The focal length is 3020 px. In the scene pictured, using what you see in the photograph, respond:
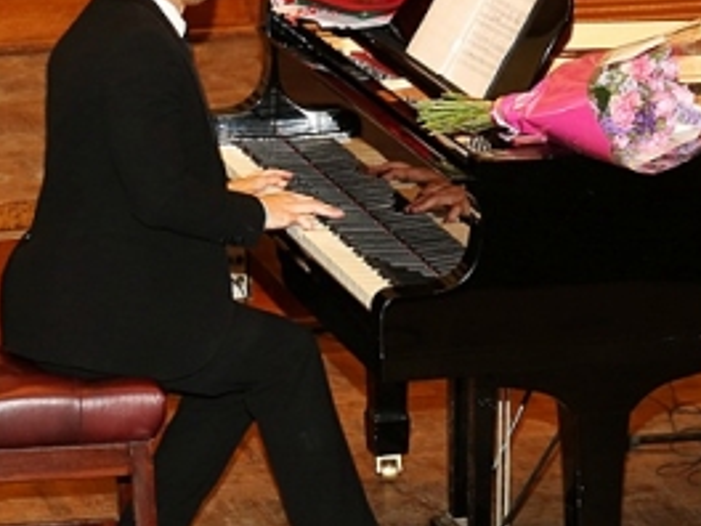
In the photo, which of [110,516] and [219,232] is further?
[110,516]

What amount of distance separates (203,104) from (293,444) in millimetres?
584

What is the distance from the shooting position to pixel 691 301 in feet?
14.4

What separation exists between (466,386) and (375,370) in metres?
0.72

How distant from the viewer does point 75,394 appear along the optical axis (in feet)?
14.9

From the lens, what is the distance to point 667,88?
4.22m

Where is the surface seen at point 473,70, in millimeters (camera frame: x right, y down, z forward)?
(193, -302, 4739)

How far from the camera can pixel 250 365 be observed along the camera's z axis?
4723 millimetres

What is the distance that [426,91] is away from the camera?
481cm

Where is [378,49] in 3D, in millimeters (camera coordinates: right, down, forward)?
(46, -356, 5042)

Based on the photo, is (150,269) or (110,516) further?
(110,516)

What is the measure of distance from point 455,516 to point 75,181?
1038 millimetres

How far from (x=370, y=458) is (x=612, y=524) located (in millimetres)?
1292

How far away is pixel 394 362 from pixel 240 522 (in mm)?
1146

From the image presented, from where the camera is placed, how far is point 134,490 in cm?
465

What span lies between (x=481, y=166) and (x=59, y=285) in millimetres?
731

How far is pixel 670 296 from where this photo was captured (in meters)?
4.39

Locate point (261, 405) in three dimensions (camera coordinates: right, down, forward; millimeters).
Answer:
(-138, 222, 4771)

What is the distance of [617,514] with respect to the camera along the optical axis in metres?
4.51

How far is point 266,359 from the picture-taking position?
4.73 metres
